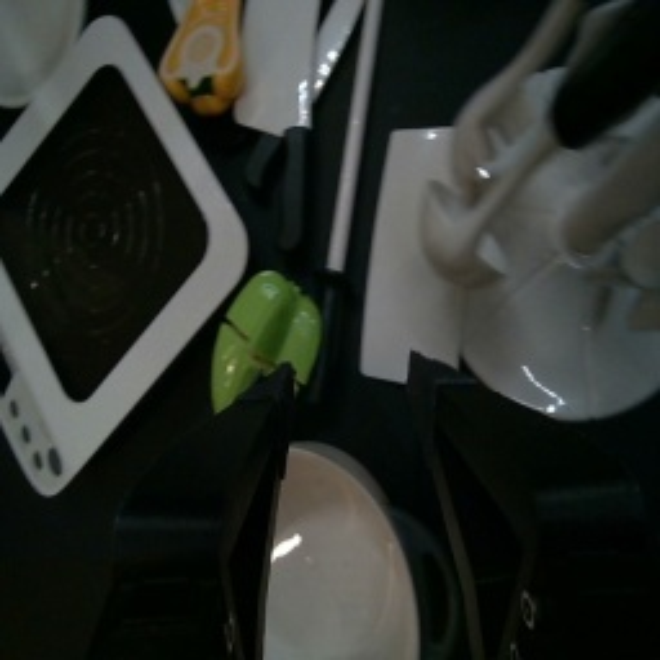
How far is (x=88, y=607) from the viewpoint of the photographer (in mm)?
292

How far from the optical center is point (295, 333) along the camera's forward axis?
249 millimetres

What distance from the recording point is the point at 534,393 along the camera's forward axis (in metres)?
0.229

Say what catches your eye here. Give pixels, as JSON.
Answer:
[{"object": "pan", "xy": [351, 555]}]

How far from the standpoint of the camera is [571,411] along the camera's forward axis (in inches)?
8.84

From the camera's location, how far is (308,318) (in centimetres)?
25.0

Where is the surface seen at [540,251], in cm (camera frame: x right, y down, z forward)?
(12.1, -3.3, 23.5)

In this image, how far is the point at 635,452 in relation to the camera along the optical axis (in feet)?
0.714

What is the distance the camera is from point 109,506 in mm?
295

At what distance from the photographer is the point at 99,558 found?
0.963 ft
